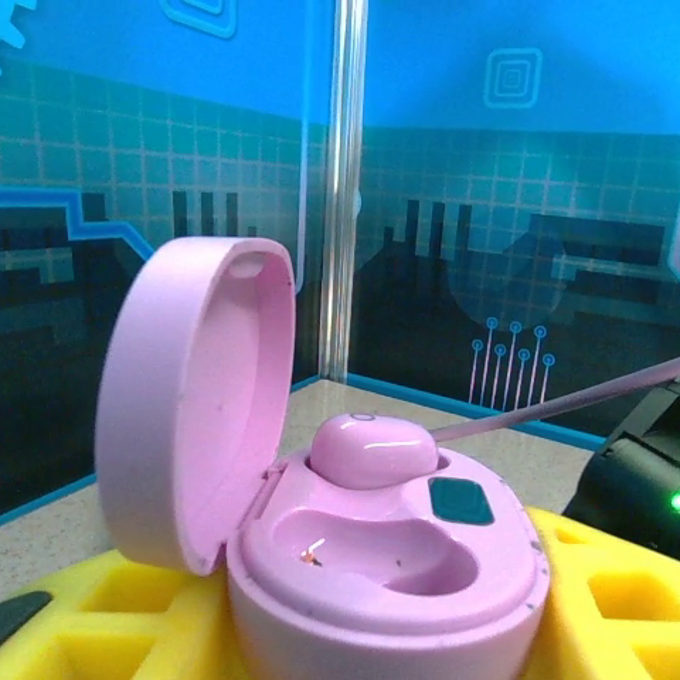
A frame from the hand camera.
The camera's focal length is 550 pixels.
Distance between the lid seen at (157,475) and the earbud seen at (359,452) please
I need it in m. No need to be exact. 0.04
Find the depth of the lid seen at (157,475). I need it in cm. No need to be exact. 5
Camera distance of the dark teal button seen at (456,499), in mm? 77
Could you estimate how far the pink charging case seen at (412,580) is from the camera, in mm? 66
